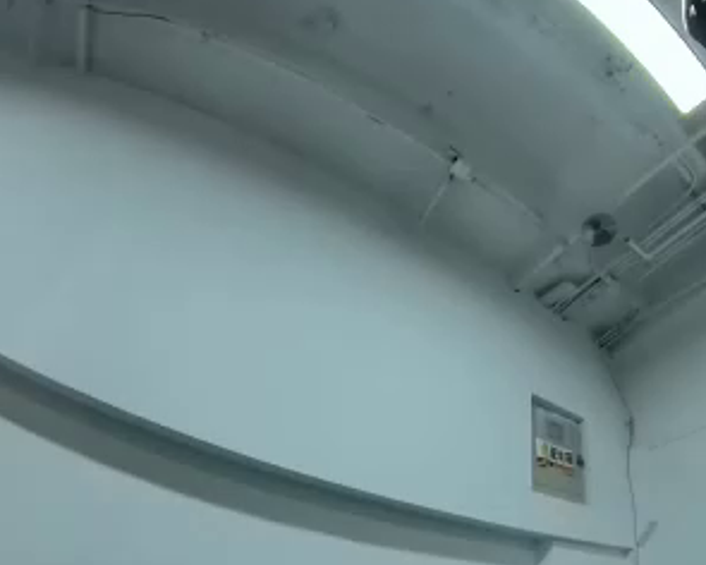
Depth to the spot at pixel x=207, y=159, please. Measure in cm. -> 190
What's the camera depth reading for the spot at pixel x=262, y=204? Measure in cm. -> 182
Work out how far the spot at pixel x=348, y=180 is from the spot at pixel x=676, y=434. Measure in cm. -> 245
